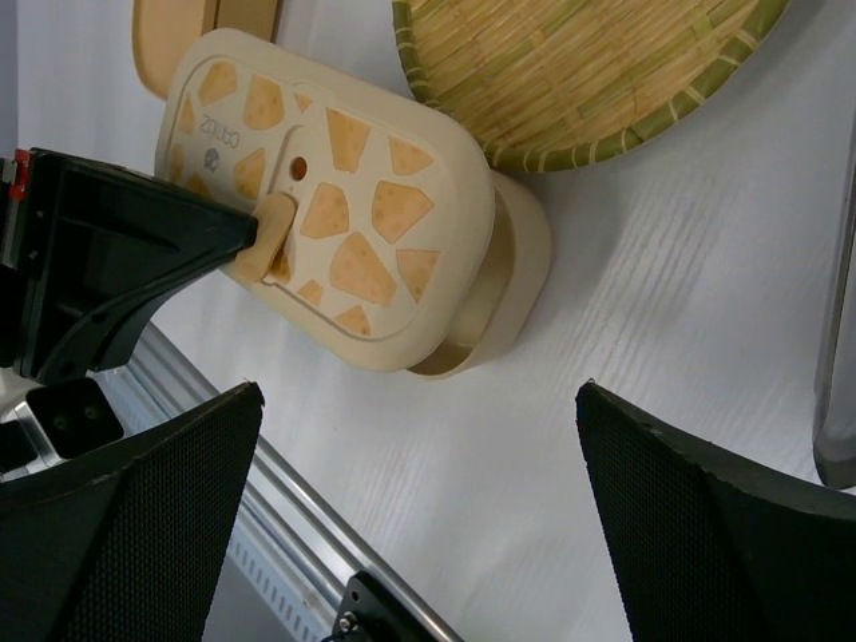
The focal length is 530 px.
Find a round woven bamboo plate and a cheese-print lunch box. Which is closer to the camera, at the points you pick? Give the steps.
Round woven bamboo plate: pixel (559, 86), depth ≈ 22.0 cm
Cheese-print lunch box: pixel (403, 253), depth ≈ 19.0 cm
Comparison: 19.0 < 22.0
Answer: cheese-print lunch box
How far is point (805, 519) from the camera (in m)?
0.062
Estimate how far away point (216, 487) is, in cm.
12.0
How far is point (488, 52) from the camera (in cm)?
23.9
